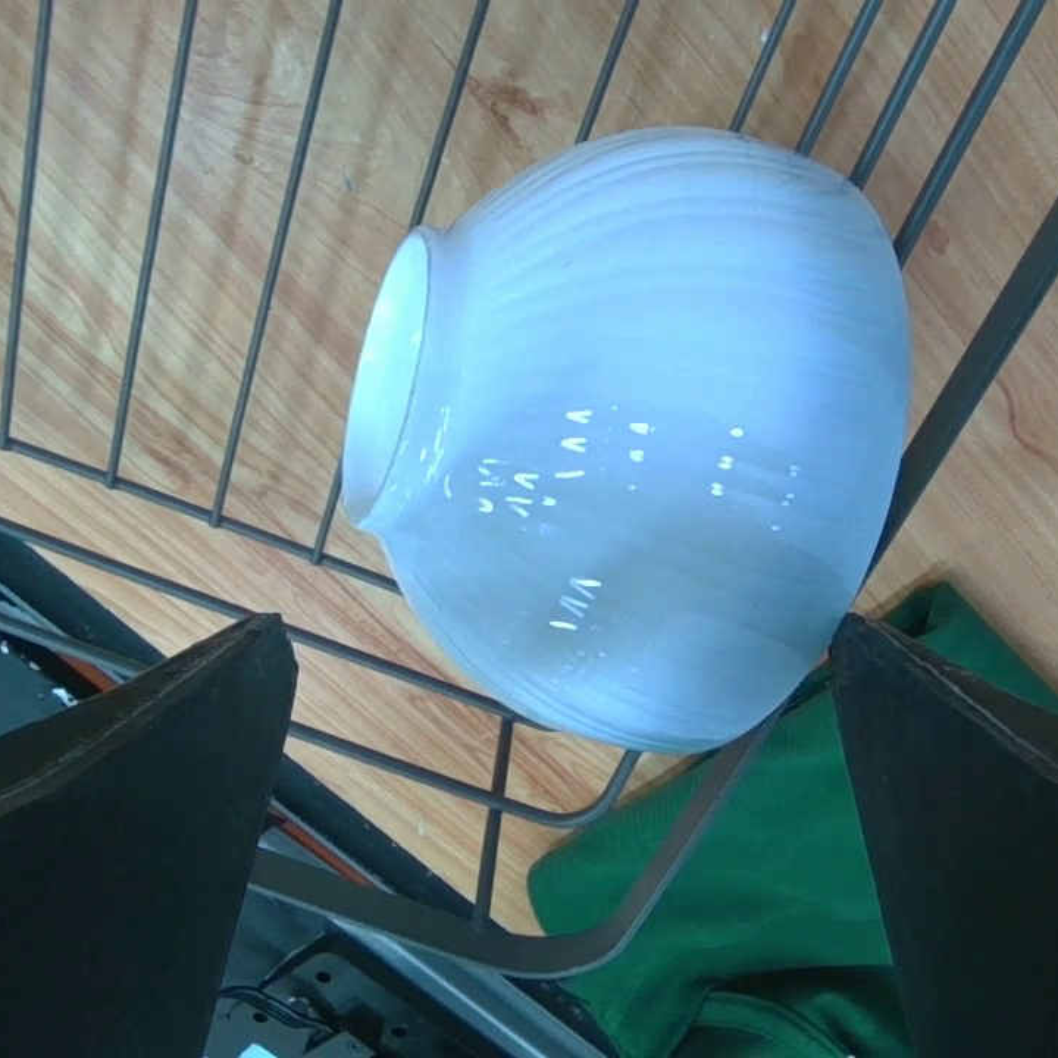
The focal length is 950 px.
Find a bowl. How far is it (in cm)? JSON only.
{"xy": [635, 384], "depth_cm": 13.3}
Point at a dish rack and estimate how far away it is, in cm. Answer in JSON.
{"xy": [459, 935], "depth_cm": 20.0}
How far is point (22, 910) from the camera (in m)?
0.076
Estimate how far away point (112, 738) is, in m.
0.093
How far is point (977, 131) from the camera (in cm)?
22.4
